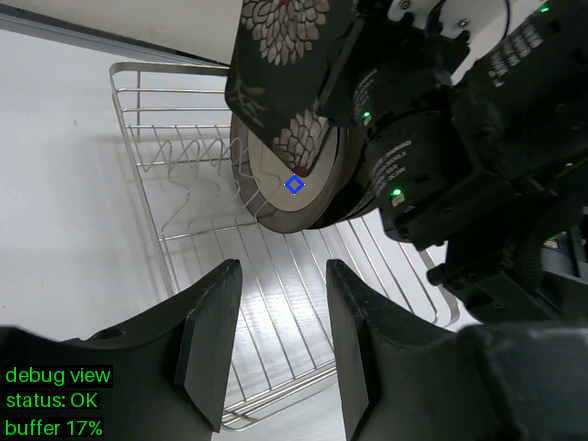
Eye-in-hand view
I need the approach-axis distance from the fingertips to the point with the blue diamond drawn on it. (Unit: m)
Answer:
0.207
